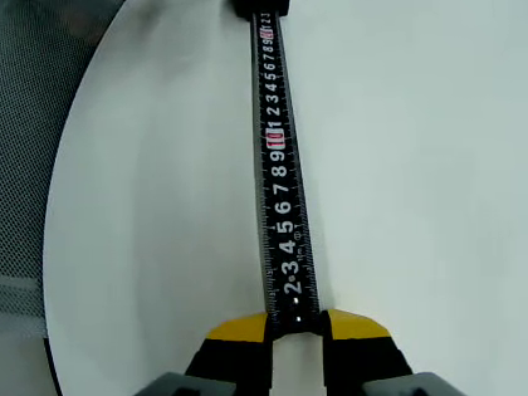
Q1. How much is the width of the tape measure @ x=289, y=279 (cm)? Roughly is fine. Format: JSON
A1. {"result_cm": 2}

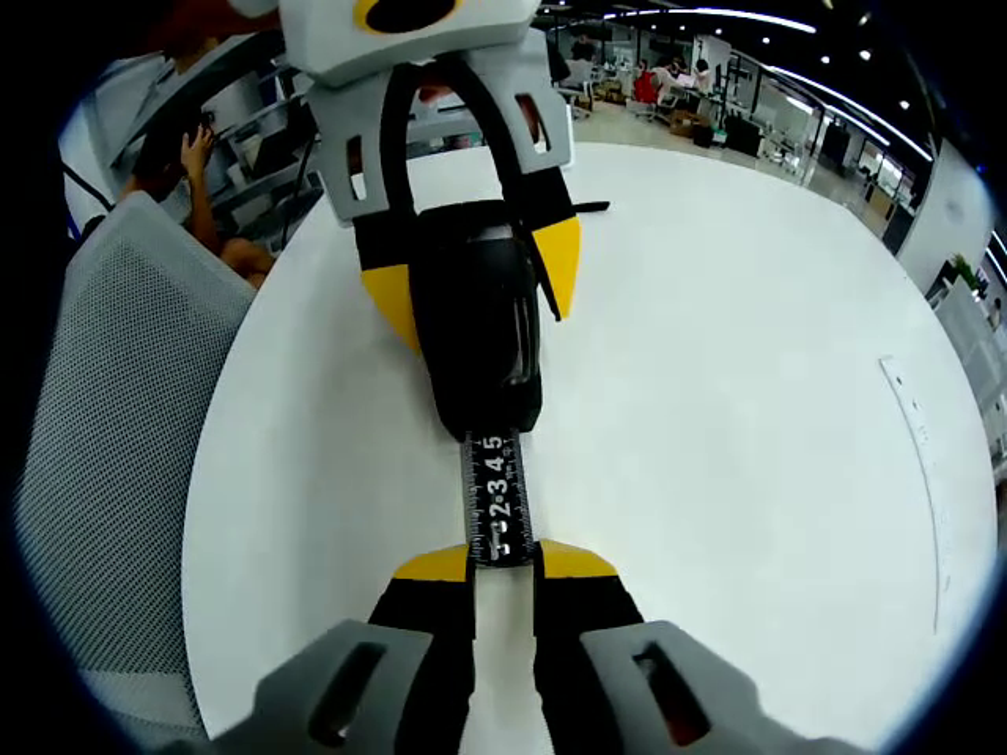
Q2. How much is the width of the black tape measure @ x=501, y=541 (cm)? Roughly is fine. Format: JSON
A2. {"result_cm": 2}

